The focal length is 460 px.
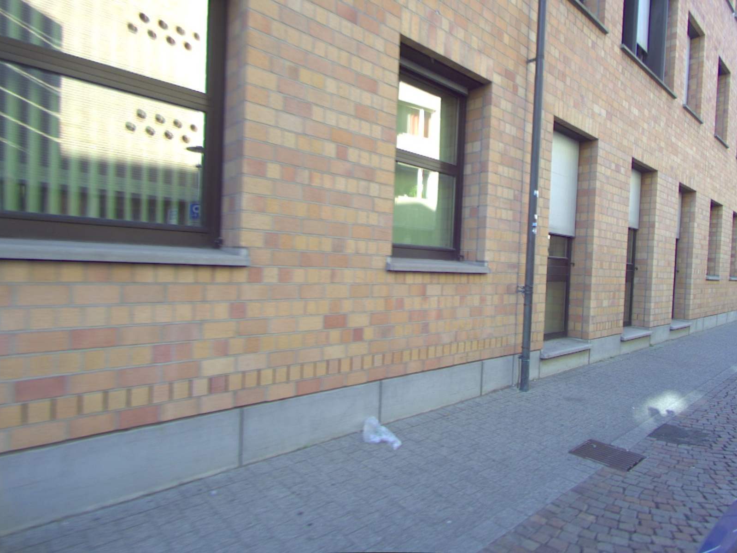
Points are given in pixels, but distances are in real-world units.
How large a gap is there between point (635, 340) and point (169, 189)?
27.9 ft

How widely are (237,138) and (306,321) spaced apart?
4.69ft

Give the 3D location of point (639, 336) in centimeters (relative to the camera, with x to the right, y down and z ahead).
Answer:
(530, 113, 877)

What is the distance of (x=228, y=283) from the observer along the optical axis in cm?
324

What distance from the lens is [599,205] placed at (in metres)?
7.24

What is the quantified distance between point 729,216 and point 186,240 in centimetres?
1566

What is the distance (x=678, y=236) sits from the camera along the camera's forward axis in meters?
11.3

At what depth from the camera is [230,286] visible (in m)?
3.26

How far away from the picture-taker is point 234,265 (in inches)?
128

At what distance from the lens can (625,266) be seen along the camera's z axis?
8072 mm

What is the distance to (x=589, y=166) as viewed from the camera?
24.0 ft

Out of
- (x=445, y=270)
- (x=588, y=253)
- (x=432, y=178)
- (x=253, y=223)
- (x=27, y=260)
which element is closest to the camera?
(x=27, y=260)

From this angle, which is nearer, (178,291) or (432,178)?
(178,291)

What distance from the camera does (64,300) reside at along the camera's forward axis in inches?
103

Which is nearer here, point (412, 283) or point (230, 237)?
point (230, 237)

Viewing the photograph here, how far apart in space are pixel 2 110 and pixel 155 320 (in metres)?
1.56

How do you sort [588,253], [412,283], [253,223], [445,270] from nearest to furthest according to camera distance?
1. [253,223]
2. [412,283]
3. [445,270]
4. [588,253]

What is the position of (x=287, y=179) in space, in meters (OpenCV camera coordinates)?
(-0.62, -0.71, 3.52)

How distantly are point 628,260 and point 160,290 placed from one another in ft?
26.1

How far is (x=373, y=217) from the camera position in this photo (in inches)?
161

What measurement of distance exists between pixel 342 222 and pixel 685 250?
1113cm

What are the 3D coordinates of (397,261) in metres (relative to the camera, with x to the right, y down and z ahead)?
(0.27, -0.13, 4.27)

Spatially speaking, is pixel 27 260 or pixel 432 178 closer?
pixel 27 260
